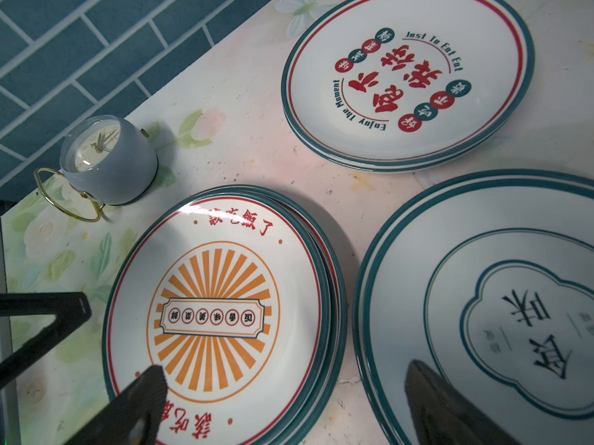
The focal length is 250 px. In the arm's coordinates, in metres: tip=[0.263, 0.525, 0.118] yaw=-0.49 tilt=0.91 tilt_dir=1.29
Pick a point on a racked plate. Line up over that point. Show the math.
Racked plate: at (408, 78)
Where the gripper would land: (310, 366)
Error right in the image ≈ 0.104 m
Error up in the image ≈ 0.226 m
Image right, in the arm's axes = (cos(yaw), sin(yaw)) = (cos(-0.49), sin(-0.49)) = (0.882, -0.471)
Image up, in the arm's axes = (-sin(yaw), cos(yaw)) = (0.471, 0.882)
Move = error right × image right + error up × image up = 0.104 × (0.882, -0.471) + 0.226 × (0.471, 0.882) = (0.198, 0.150) m
Goal = tip + move = (0.263, 0.525) + (0.198, 0.150) = (0.461, 0.675) m
Length of the move = √(0.198² + 0.150²) = 0.248 m
Lined up already (within 0.02 m)? 0.248 ≥ 0.02, so no
